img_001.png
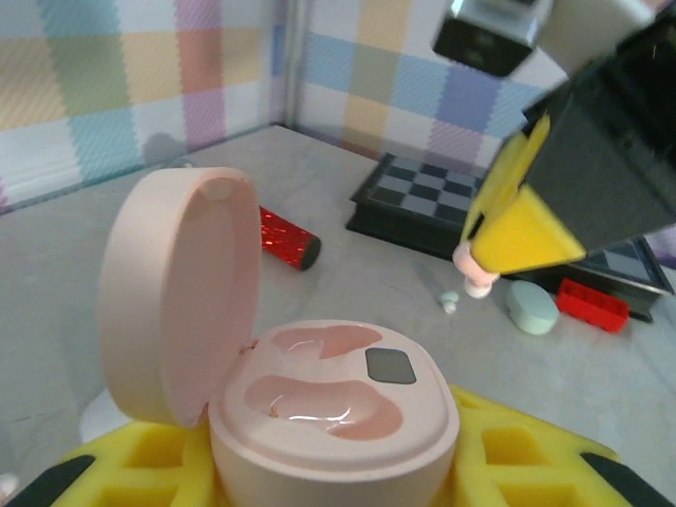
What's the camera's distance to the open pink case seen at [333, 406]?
6.7 cm
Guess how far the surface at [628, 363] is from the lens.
38.9 cm
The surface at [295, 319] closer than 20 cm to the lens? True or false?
false
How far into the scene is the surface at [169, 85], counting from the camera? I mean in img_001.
59.5 cm
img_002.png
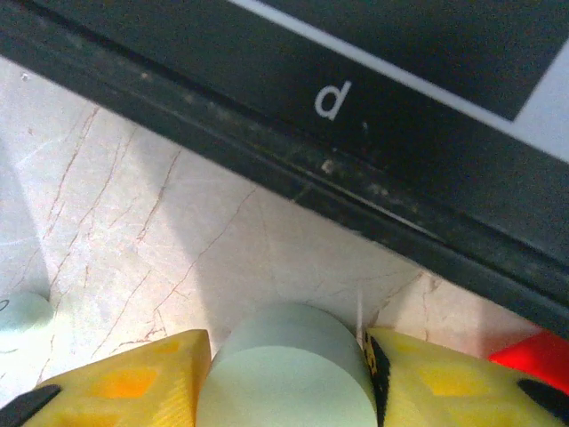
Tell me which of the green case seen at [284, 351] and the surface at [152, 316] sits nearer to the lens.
the green case seen at [284, 351]
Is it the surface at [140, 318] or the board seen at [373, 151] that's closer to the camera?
the board seen at [373, 151]
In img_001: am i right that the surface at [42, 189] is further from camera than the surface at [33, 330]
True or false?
true
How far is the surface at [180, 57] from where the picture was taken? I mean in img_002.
4.3 cm
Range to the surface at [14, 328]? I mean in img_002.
9.6 cm
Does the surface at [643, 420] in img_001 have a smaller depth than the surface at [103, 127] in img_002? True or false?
false
